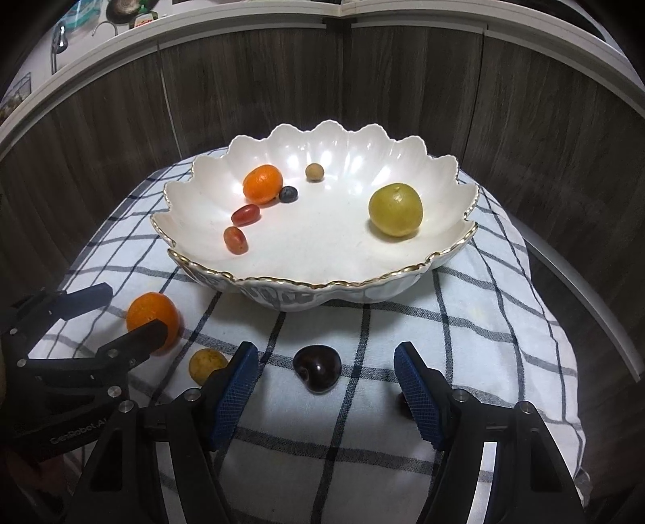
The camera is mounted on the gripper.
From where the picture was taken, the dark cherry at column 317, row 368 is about 130 mm away.
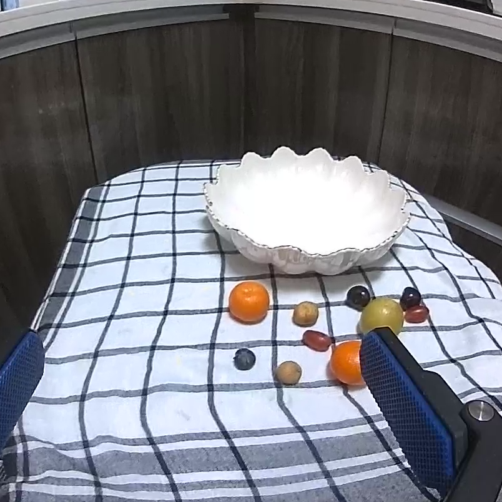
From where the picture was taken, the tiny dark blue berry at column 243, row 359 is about 347 mm away.
